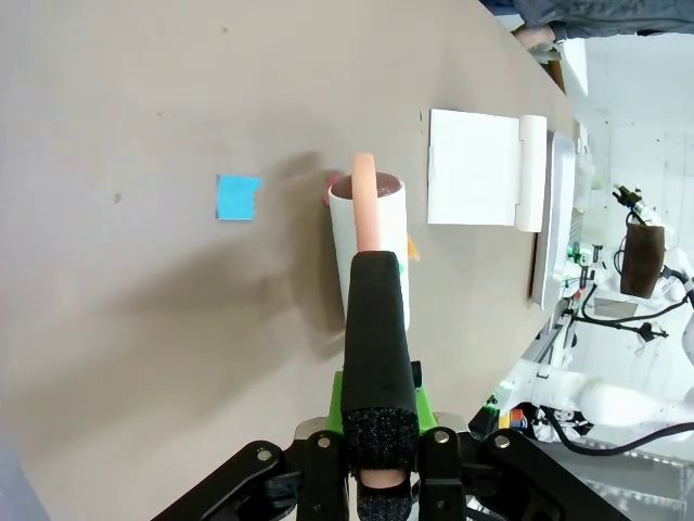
1. depth of point (505, 414)
Measure in centimetres. Round it. Digits only.
104
2. Can you tell if the blue paper scrap at (236, 198) is closer to the camera than point (627, 100)?
yes
3. Taking 10 cm as the threshold, is point (91, 221) beyond it from the camera?
yes
4. For this image, determine the depth of point (282, 478). Measure in centimetres. Round it. Digits only.
9
5. I'm trying to figure out if point (592, 358) or point (663, 217) is closer to the camera. Which?
point (663, 217)
6. How far away does point (42, 286) sit from the point where this was shot? Measure in centimetres. Round it. Digits only.
13
